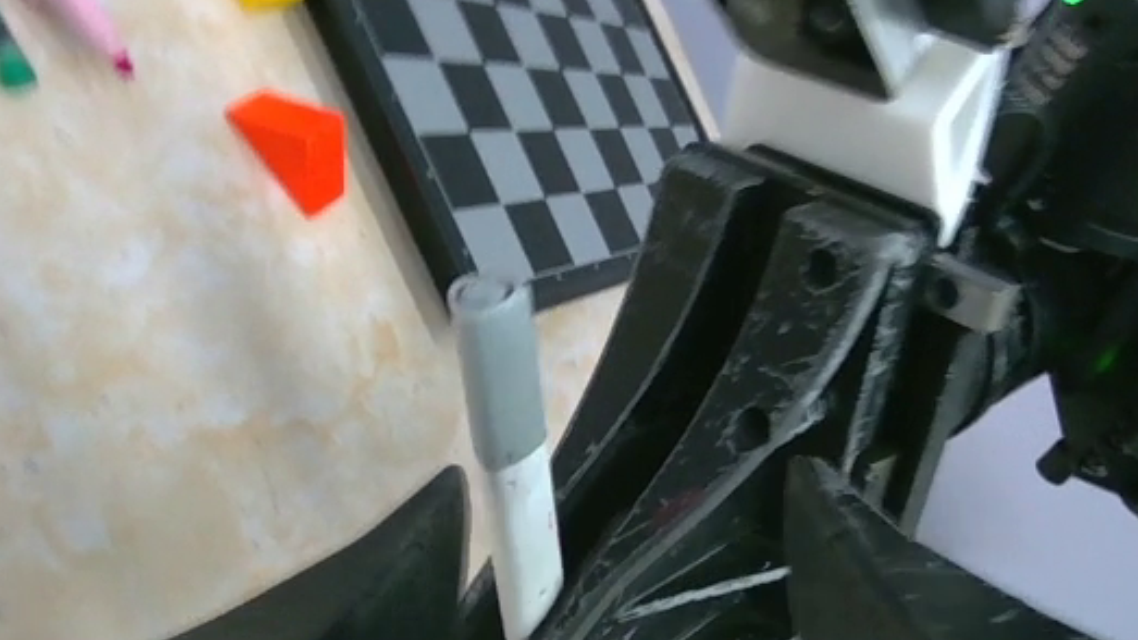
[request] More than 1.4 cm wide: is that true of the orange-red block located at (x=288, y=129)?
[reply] Yes
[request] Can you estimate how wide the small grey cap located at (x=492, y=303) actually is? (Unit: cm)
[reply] 1.2 cm
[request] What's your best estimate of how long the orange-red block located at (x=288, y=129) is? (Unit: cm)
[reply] 4.7 cm
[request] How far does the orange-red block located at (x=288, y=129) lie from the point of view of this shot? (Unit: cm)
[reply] 34.2 cm
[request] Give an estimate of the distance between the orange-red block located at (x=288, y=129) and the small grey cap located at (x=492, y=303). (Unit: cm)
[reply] 24.1 cm
